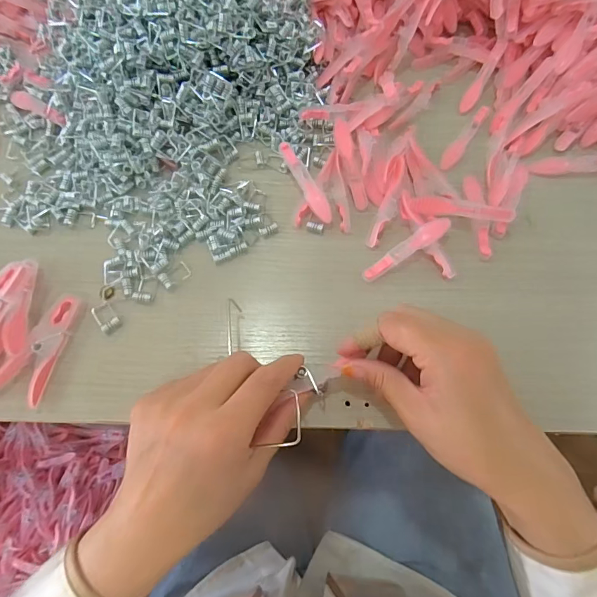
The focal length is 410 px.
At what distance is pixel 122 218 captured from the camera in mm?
334

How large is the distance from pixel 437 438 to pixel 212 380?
131mm

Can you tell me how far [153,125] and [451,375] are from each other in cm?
30.3

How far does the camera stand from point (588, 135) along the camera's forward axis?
35.6 cm

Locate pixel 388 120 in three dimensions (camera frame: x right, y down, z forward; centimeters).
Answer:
(8.1, -16.0, 36.6)

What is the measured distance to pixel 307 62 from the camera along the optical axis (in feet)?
1.222

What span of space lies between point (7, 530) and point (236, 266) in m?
0.644

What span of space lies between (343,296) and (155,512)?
18.4 cm

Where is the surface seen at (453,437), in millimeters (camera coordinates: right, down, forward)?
(84, 75, 224)

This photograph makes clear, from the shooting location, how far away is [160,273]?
316 millimetres

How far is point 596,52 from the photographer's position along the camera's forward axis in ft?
1.125

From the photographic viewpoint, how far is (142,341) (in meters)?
0.305

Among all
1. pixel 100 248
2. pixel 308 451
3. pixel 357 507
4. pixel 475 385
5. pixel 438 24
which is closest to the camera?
pixel 475 385

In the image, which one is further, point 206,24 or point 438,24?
point 438,24

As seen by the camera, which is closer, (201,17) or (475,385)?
(475,385)

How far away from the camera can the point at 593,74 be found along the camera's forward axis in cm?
35.4

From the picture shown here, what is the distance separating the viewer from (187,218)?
332 millimetres

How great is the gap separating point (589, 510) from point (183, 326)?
277 mm

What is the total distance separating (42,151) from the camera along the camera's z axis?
358 mm

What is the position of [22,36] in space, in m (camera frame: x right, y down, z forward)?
(-0.274, -0.260, 0.407)

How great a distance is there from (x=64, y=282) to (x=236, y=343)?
0.469ft

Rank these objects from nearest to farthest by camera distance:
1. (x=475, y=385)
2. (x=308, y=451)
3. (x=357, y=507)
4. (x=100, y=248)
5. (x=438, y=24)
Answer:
(x=475, y=385) → (x=100, y=248) → (x=438, y=24) → (x=357, y=507) → (x=308, y=451)

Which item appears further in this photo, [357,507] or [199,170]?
[357,507]
